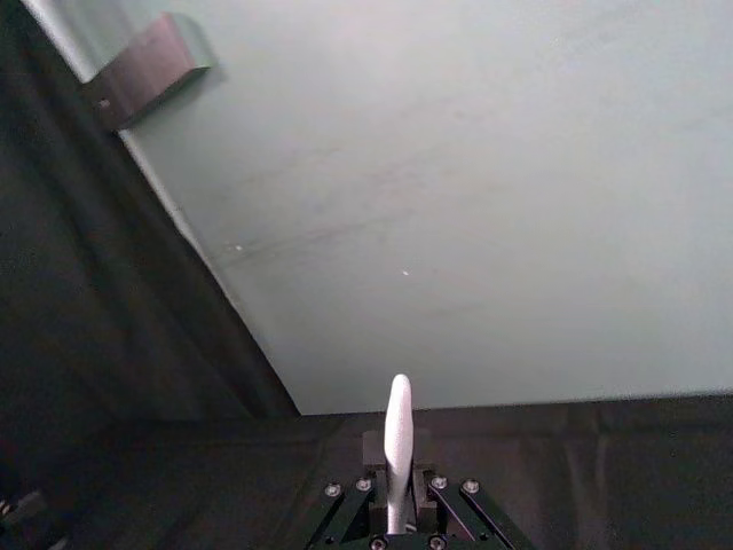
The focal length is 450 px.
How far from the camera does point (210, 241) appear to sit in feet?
3.079

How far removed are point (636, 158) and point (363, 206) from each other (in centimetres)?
39.7

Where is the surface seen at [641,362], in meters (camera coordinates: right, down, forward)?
(0.433, 0.136, 0.701)

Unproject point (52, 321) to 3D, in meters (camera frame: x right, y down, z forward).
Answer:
(-0.573, 0.084, 0.816)

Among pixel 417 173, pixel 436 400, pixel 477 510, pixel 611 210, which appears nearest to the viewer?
pixel 477 510

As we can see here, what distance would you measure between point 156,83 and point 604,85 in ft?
2.230

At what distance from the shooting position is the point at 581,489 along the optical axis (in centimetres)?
33.6

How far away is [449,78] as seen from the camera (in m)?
0.610

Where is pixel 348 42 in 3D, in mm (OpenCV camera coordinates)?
(-24, -331, 637)

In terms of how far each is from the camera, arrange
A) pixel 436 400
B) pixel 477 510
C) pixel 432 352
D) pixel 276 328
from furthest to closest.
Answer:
pixel 276 328, pixel 436 400, pixel 432 352, pixel 477 510

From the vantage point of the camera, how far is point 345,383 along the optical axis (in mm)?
984

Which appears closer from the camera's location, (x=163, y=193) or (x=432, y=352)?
(x=432, y=352)

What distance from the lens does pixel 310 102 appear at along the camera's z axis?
2.308 ft

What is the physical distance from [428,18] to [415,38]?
0.095 ft

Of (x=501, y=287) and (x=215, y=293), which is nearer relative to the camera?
(x=501, y=287)

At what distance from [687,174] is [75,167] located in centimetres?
98.5

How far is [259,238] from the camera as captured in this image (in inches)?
34.67

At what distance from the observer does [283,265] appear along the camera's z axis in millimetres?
889

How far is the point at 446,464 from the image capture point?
1.353 ft

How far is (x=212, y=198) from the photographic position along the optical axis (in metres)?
0.878

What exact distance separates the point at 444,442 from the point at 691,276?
17.38 inches

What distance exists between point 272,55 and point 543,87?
40.1cm

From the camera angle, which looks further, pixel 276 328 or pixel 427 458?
pixel 276 328
